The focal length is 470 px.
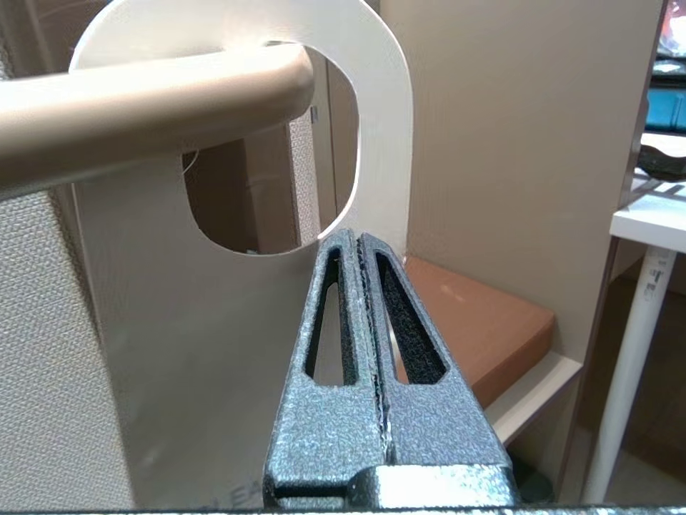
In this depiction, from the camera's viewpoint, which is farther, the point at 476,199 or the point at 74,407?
the point at 476,199

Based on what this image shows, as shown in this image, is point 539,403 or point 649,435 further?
point 649,435

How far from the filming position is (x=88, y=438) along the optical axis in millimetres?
156

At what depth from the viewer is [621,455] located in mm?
1150

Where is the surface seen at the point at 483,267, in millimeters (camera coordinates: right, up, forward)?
(277, -21, 942)

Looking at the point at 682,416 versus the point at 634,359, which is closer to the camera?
the point at 634,359

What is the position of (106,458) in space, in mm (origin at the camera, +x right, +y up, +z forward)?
(-87, -73, 163)

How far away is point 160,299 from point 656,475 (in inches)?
53.10

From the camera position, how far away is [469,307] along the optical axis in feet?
2.845

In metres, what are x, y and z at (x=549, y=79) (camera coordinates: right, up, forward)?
(0.315, 0.273, 0.734)

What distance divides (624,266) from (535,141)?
26.1 centimetres

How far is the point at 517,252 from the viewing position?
876 mm

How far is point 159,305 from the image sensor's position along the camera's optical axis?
0.367 feet

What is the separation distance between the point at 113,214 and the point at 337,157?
892 millimetres

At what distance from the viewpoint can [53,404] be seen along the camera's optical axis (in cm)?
14.5

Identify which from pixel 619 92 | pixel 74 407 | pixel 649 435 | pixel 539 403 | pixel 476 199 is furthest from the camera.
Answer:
pixel 649 435

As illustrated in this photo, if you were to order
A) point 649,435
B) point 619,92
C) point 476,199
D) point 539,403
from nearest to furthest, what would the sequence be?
point 619,92 → point 539,403 → point 476,199 → point 649,435

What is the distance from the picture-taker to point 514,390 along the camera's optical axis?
0.794 m

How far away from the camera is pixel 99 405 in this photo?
0.511ft

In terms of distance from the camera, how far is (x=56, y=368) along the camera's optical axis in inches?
5.60

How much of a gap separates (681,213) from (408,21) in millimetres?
557

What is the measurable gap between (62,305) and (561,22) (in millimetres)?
773

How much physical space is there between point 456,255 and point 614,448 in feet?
1.528
